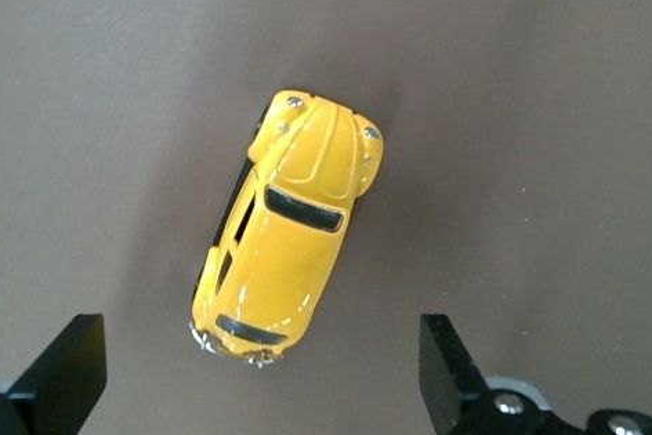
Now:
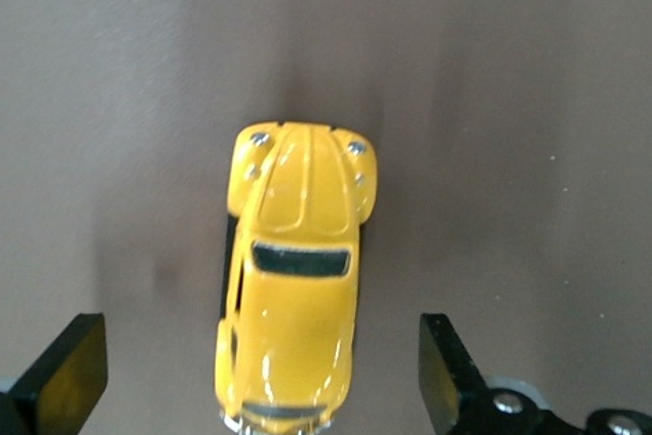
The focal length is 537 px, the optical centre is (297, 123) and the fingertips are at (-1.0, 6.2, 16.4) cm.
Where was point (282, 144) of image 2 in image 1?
[312, 112]
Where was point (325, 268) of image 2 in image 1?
[320, 222]
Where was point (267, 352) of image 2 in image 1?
[246, 282]
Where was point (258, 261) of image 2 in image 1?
[268, 201]
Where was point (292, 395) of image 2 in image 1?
[256, 321]
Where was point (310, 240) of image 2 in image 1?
[313, 197]
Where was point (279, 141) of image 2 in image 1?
[310, 109]
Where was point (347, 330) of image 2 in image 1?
[321, 279]
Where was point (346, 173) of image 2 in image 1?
[357, 151]
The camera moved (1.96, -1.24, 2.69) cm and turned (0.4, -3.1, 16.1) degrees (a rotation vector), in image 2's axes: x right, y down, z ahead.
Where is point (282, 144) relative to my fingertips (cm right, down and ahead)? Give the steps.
In image 1: (312, 112)
Lens distortion: small
With the camera's turn undone = (312, 112) rotated by (-0.4, 3.1, -16.1) degrees = (338, 108)
Parallax in x = 338 − 282 = 56 px
Pixels from centre = 338 − 297 = 41 px
Depth = (focal length × move right − pixels from centre × move ahead) ÷ parallax = (537 × 1.96 − 41 × 2.69) ÷ 56 = (1052.52 − 110.29) ÷ 56 = 942.23 ÷ 56 = 16.8 cm
Right of the camera = (x − centre x) × depth ÷ focal length = (282 − 297) × 16.8 ÷ 537 = -0.5 cm
Down from the camera = (y − centre y) × depth ÷ focal length = (144 − 123) × 16.8 ÷ 537 = 0.7 cm
Offset = (right, down, depth) − fingertips = (-0.5, 0.7, 16.8) − (-1.0, 6.2, 16.4) = (0.5, -5.5, 0.4) cm
Between the fingers? no
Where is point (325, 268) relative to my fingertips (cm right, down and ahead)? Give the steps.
In image 1: (320, 222)
Lens distortion: small
With the camera's turn undone = (320, 222) rotated by (-0.4, 3.1, -16.1) degrees = (376, 212)
Parallax in y = 212 − 268 = -56 px
Pixels from centre = 212 − 123 = 89 px
Depth = (focal length × move down − pixels from centre × move ahead) ÷ parallax = (537 × (-1.24) − 89 × 2.69) ÷ (-56) = (-665.88 − 239.41) ÷ (-56) = -905.29 ÷ (-56) = 16.2 cm
Right of the camera = (x − centre x) × depth ÷ focal length = (325 − 297) × 16.2 ÷ 537 = 0.8 cm
Down from the camera = (y − centre y) × depth ÷ focal length = (268 − 123) × 16.2 ÷ 537 = 4.4 cm
Offset = (right, down, depth) − fingertips = (0.8, 4.4, 16.2) − (-1.0, 6.2, 16.4) = (1.8, -1.8, -0.2) cm
Between the fingers? no
